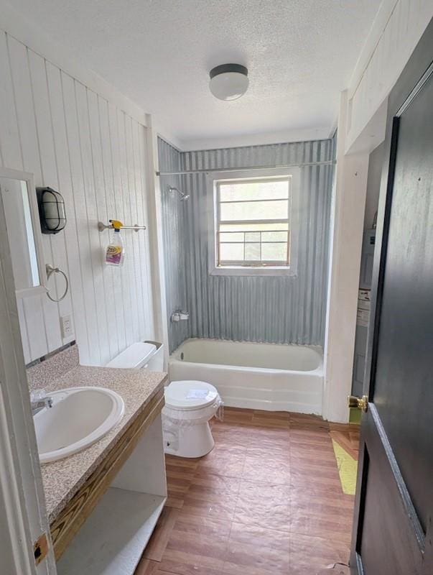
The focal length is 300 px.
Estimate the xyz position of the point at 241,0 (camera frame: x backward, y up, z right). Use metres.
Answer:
(-1.20, 1.17, 0.10)

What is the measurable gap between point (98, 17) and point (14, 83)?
0.46m

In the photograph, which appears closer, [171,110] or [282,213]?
[171,110]

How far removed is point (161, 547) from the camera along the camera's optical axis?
1.50 m

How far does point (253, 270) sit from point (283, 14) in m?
2.09

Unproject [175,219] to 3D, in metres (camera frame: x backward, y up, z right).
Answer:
(-3.03, 0.70, -0.42)

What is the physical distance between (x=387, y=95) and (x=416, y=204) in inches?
28.9

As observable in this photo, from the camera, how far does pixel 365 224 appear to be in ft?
8.23

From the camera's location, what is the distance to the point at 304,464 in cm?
201

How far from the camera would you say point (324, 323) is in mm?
2955

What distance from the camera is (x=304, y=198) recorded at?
287 centimetres

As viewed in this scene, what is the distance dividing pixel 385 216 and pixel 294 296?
2.17m

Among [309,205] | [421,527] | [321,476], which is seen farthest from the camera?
[309,205]

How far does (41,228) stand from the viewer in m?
1.38

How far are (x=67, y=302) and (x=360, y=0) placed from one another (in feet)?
6.28

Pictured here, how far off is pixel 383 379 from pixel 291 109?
2147 mm

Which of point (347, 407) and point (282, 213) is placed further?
point (282, 213)

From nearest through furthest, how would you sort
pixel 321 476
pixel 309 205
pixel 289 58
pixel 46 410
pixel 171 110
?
pixel 46 410 → pixel 289 58 → pixel 321 476 → pixel 171 110 → pixel 309 205

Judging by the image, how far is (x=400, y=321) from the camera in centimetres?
79

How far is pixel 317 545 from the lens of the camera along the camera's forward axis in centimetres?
148

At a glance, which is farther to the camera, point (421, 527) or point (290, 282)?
point (290, 282)

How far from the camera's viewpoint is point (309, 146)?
280cm

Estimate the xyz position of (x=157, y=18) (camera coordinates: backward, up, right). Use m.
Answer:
(-1.29, 1.18, -0.26)
